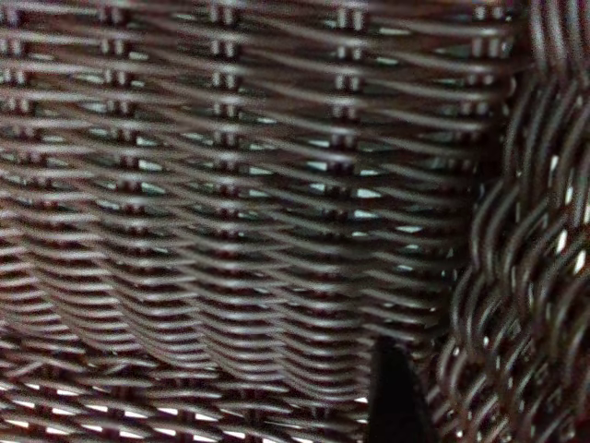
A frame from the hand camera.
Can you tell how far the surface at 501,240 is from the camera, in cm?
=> Estimated at 14.0 cm.
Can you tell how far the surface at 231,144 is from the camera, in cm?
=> Estimated at 15.4 cm.
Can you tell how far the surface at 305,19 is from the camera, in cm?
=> Estimated at 13.3 cm.
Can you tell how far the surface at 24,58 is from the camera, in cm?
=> Estimated at 15.2 cm.
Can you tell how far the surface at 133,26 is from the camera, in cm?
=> Estimated at 14.2 cm.
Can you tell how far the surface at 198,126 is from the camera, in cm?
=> Estimated at 15.3 cm.
